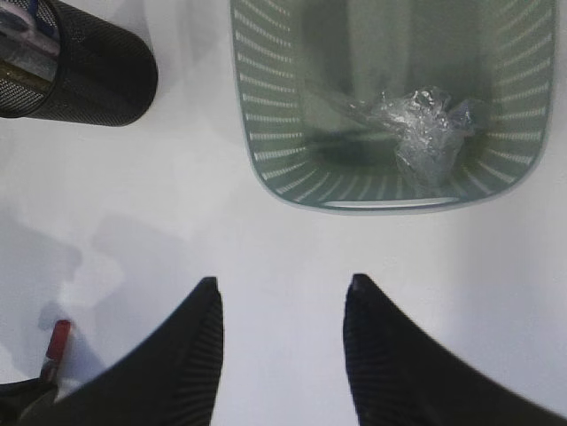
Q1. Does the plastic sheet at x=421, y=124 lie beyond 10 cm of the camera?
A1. yes

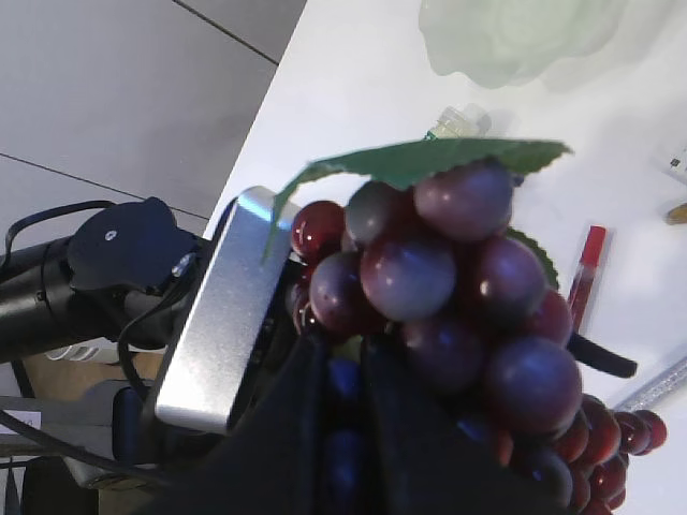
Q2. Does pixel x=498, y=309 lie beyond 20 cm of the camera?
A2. no

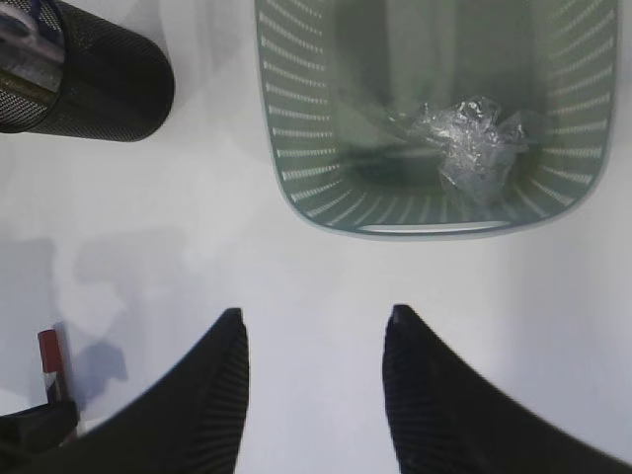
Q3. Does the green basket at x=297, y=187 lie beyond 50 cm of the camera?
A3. no

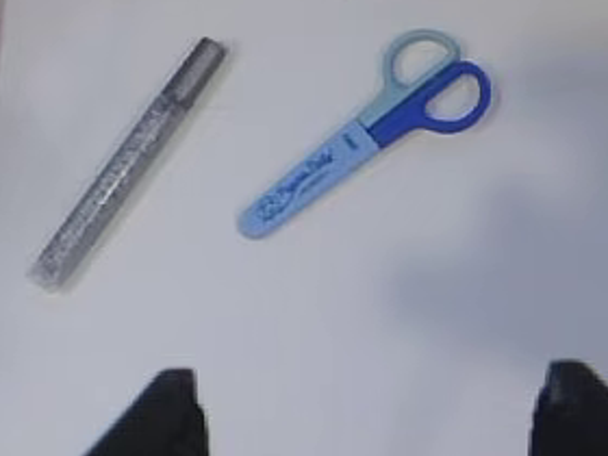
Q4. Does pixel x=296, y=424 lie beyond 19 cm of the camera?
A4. yes

